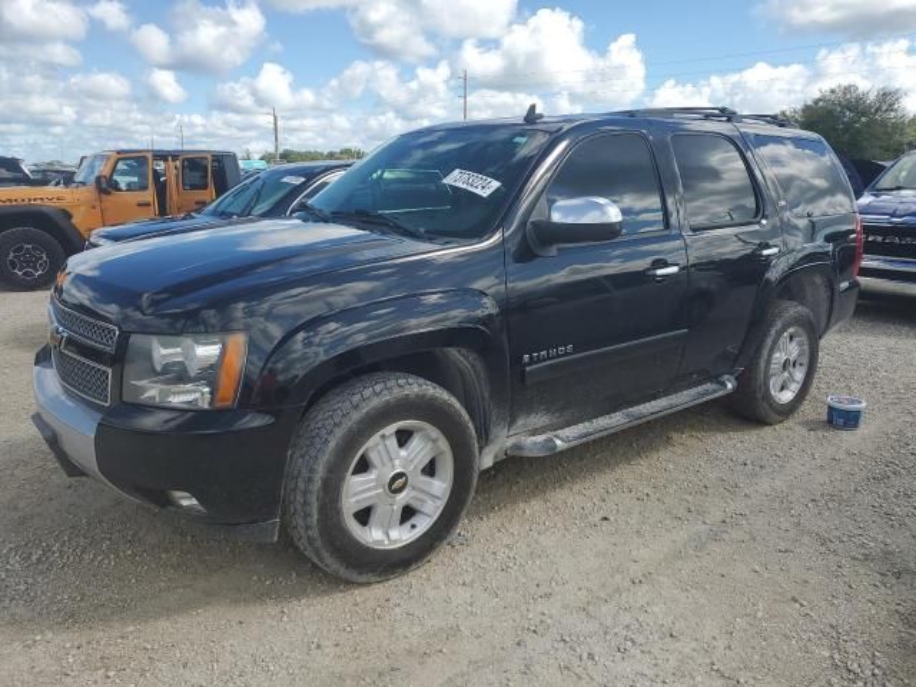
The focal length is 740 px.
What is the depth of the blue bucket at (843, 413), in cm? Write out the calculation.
Endpoints: (826, 412), (864, 412)
Real size ≈ 24.5 cm
Apparent size = 864 − 826 = 38 px
Distance from the camera = focal length × real size ÷ apparent size = 740 × 24.5 ÷ 38 = 477.1 cm
